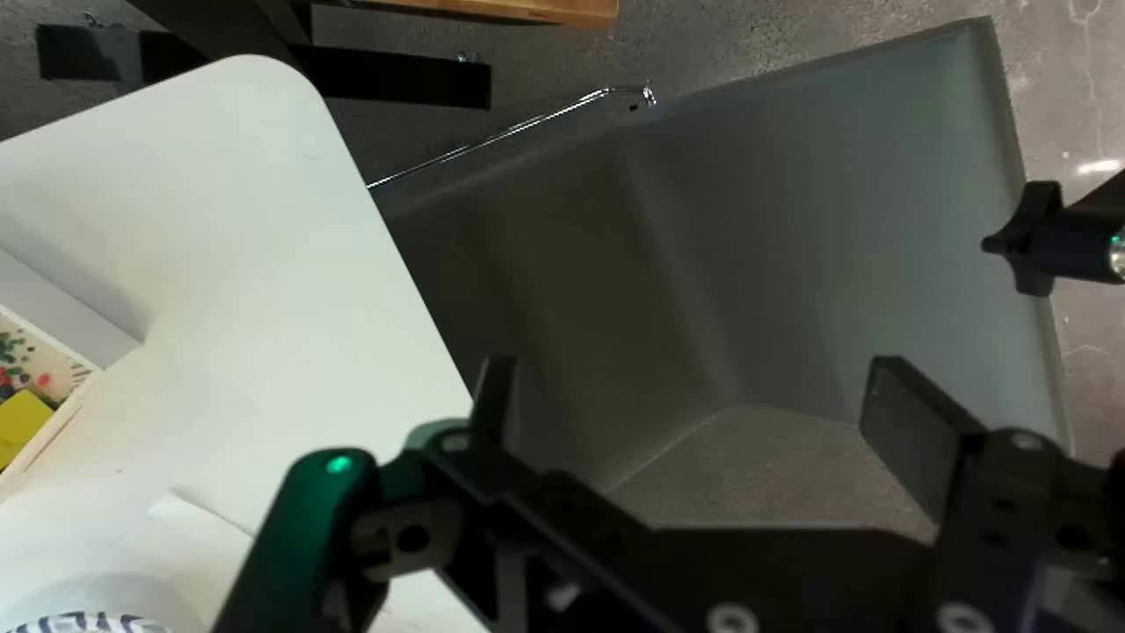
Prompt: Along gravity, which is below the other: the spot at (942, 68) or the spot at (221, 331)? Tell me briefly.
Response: It's the spot at (221, 331).

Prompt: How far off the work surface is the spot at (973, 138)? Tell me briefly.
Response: Its height is 4.0cm.

